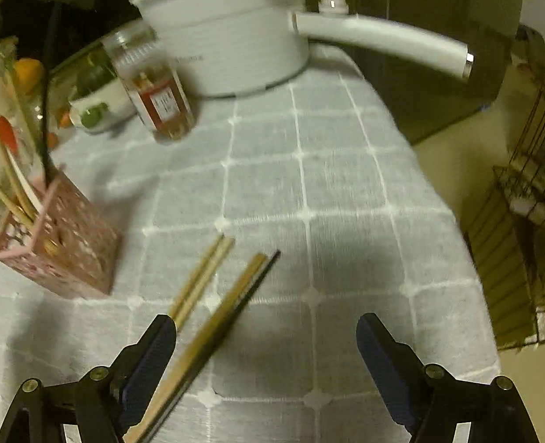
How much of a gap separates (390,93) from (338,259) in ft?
1.502

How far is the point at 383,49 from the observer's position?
232mm

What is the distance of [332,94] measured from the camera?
0.308 meters

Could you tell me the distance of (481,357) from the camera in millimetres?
130

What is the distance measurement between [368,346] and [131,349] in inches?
3.50

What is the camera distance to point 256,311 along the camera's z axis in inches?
7.10

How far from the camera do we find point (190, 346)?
6.68 inches

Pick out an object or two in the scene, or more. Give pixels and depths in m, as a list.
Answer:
- white pot (231,38): 0.251 m
- pink perforated holder (58,253): 0.149 m

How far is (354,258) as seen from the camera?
191mm

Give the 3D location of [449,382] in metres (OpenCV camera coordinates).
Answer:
(0.057, 0.049, 0.060)

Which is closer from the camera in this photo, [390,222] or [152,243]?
[390,222]

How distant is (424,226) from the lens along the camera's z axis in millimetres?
196

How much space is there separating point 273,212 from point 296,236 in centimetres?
3.1

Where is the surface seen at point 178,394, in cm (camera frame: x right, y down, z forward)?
(-6.5, 11.8, 15.1)

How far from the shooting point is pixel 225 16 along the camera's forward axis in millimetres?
226

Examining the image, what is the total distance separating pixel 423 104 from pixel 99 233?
28.15 inches

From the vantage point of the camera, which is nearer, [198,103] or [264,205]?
[264,205]

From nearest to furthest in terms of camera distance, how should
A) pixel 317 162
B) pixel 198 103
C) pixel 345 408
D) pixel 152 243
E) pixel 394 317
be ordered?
pixel 345 408
pixel 394 317
pixel 152 243
pixel 317 162
pixel 198 103
